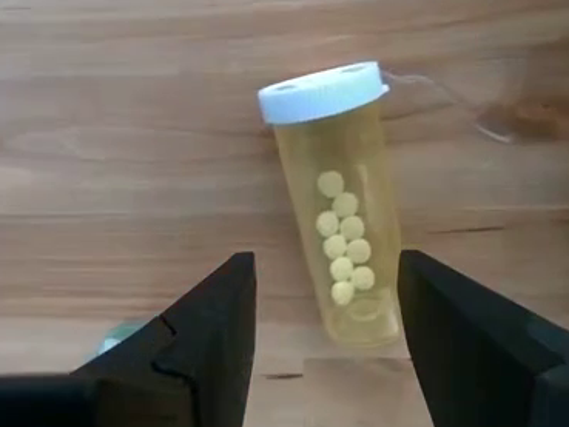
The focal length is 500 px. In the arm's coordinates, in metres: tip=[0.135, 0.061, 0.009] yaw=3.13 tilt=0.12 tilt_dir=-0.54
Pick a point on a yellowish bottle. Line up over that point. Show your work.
Yellowish bottle: pixel (319, 110)
Where the gripper would land: (335, 242)
Offset right in the picture ~ -0.004 m
Offset up in the picture ~ 0.033 m
Picture right, in the arm's axes = (cos(yaw), sin(yaw)) = (cos(3.13), sin(3.13)) = (-1.000, 0.012)
Picture up, in the arm's axes = (-sin(yaw), cos(yaw)) = (-0.012, -1.000)
Move = offset right * picture right + offset up * picture up = -0.004 * (-1.000, 0.012) + 0.033 * (-0.012, -1.000) = (0.004, -0.033) m
Goal = tip + move = (0.135, 0.061) + (0.004, -0.033) = (0.139, 0.028) m
Distance to move = sqrt(0.004**2 + (-0.033)**2) = 0.033 m
Lined up before the move (within 0.02 m)? 0.033 >= 0.02, so no
